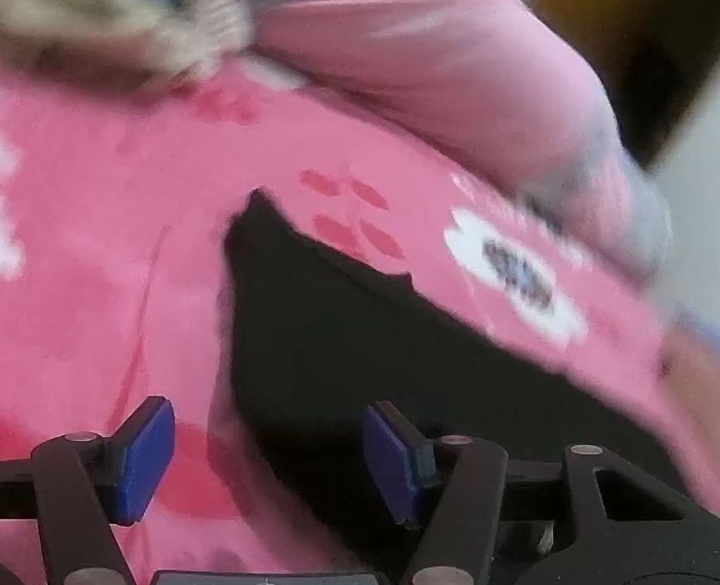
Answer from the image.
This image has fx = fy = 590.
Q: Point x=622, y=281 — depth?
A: 1213 millimeters.
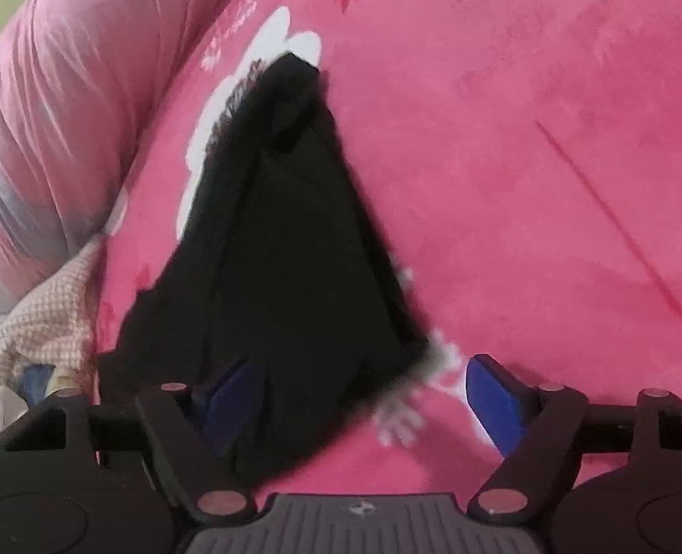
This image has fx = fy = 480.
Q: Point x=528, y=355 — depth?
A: 159 millimeters.
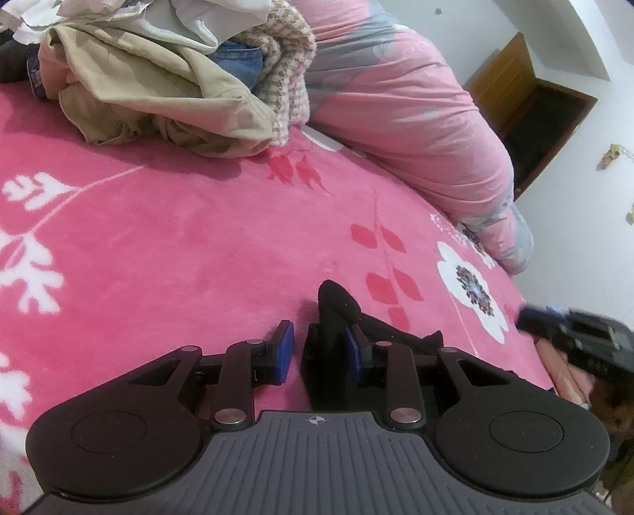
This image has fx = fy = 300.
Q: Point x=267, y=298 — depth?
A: 175 millimeters.
